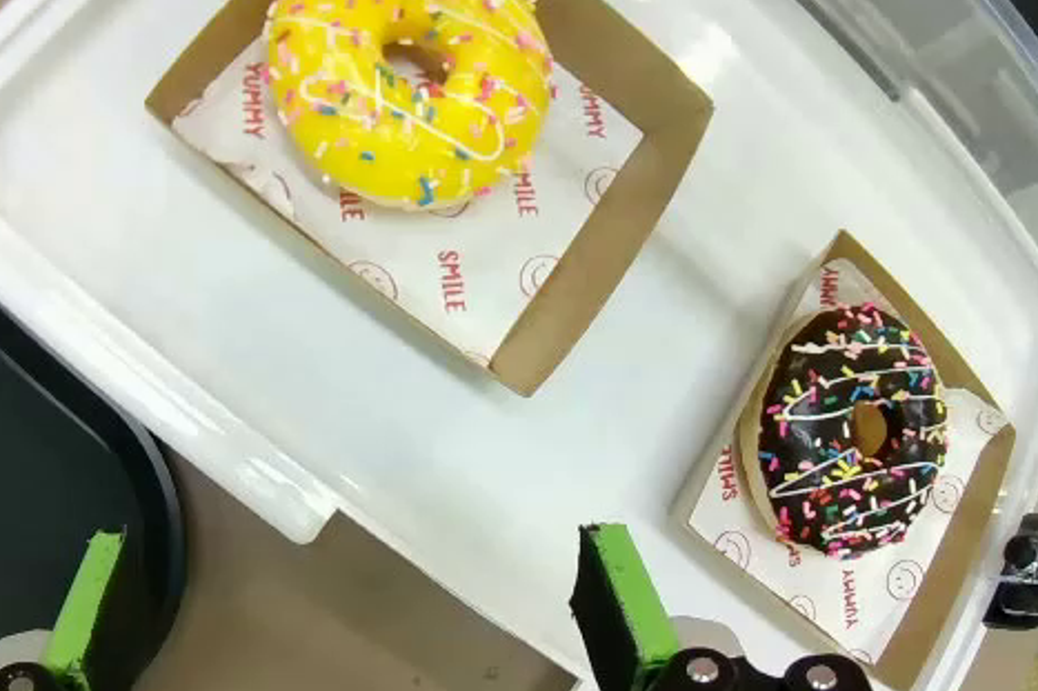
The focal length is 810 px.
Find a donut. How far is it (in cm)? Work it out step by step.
Position in the image: (407, 143)
Edges: (269, 49), (547, 95)
Apparent size = sqrt((547 - 269)^2 + (95 - 49)^2) = 282 px
Actual size: about 8.8 cm
Depth = focal length * actual size / apparent size = 810 * 8.8 / 282 = 25.3 cm
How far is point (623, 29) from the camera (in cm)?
26.2
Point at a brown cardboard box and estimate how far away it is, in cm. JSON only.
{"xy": [596, 43], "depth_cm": 27.1}
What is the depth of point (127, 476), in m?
0.233
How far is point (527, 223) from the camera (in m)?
0.272
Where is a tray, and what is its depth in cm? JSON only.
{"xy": [127, 252], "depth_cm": 23.9}
